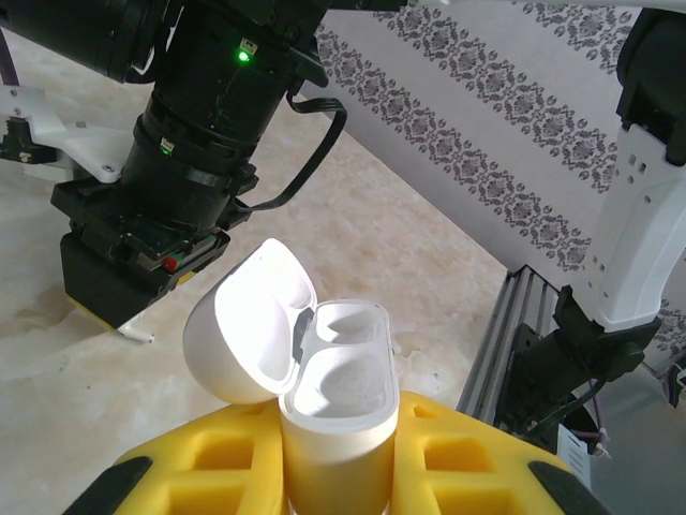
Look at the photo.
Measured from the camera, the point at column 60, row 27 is 162 millimeters away.
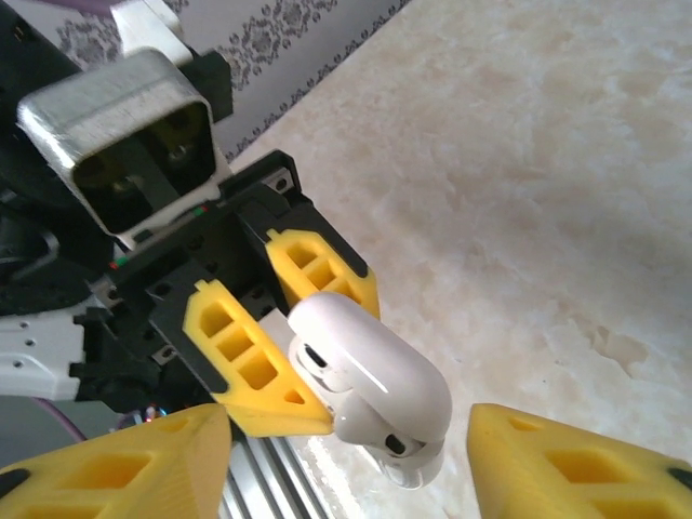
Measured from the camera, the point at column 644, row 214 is 375 millimeters away.
